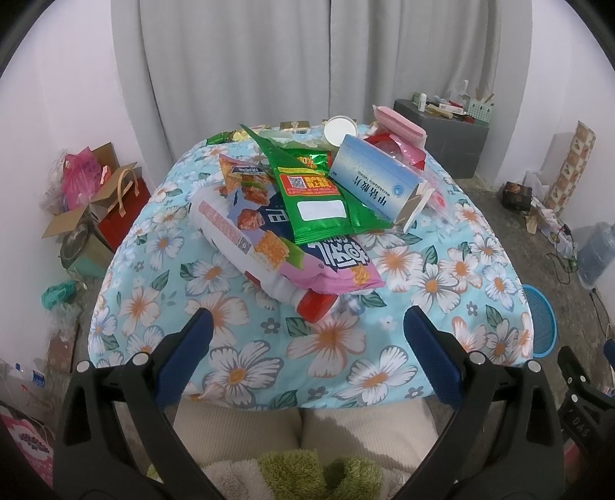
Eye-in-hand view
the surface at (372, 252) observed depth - 260mm
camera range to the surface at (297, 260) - 172mm
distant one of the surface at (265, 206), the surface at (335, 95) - the surface at (335, 95)
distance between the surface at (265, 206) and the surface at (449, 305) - 209mm
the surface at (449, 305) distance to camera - 207mm
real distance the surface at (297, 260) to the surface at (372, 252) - 118mm
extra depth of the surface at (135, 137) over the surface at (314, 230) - 642mm
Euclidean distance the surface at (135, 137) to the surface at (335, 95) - 1051mm
